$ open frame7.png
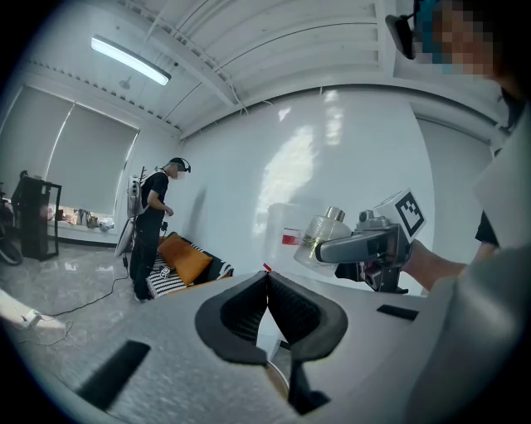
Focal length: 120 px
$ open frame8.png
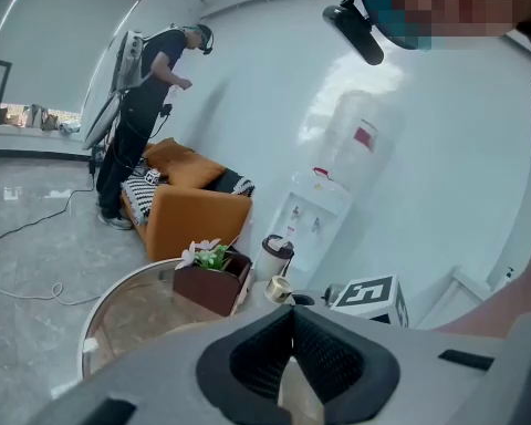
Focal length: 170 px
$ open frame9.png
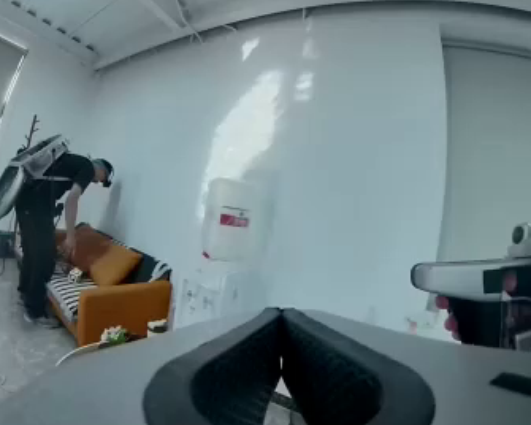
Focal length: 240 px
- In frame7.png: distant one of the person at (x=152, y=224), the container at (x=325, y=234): The person.
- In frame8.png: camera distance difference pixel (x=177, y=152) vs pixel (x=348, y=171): 0.762 metres.
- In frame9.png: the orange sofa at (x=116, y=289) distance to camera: 1.320 metres.
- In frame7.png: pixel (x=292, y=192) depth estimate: 1.060 metres.
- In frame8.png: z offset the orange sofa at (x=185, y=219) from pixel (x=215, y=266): 0.483 metres.
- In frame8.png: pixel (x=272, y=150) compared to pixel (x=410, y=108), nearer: Pixel (x=410, y=108).
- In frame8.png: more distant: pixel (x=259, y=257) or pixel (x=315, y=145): Pixel (x=315, y=145).
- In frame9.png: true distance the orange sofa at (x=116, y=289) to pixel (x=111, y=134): 1.931 metres.
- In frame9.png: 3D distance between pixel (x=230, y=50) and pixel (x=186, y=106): 0.628 metres.
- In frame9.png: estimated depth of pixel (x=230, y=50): 1.761 metres.
